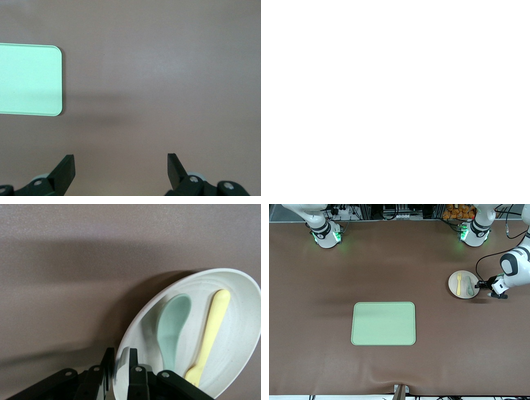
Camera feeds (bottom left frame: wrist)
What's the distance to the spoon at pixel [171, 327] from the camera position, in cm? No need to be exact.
Looks like 15 cm.

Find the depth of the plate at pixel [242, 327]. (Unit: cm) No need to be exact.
It's roughly 21 cm from the lens.

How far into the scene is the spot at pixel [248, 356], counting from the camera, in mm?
214 mm.

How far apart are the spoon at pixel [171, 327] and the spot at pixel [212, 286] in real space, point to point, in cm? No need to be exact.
I get 7 cm.

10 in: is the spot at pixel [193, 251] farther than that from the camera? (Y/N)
N

